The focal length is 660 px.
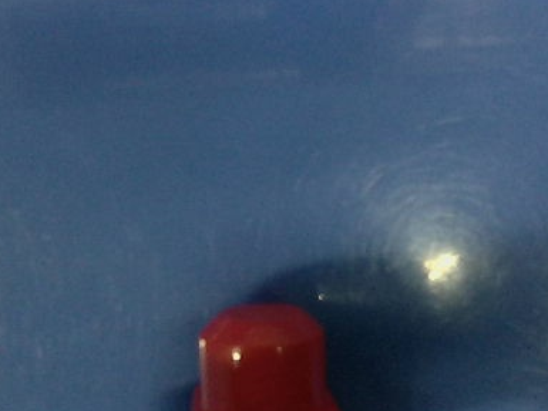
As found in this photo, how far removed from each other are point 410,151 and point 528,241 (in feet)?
0.12

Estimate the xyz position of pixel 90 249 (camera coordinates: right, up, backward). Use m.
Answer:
(-0.042, -0.010, -0.151)

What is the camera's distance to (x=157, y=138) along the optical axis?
150 millimetres

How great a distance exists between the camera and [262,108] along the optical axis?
0.15 metres

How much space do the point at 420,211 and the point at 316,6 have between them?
0.176 feet

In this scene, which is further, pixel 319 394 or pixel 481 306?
pixel 481 306

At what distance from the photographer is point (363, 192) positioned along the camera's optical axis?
0.16 meters

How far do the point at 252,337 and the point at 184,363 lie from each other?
0.03 metres

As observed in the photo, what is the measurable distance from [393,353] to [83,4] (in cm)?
10.8

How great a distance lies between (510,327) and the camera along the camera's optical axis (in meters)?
0.16

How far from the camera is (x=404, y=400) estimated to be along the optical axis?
162 mm

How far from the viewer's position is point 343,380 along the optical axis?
16.0 centimetres

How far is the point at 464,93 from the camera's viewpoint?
0.16m

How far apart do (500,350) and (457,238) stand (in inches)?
1.21

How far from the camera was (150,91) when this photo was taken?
14.9 cm

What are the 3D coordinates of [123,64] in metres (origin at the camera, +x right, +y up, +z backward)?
(-0.034, 0.032, -0.148)

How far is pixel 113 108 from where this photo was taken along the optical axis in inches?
5.86

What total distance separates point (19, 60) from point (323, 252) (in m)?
0.08

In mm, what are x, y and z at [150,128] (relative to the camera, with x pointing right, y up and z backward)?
(-28, 17, -150)
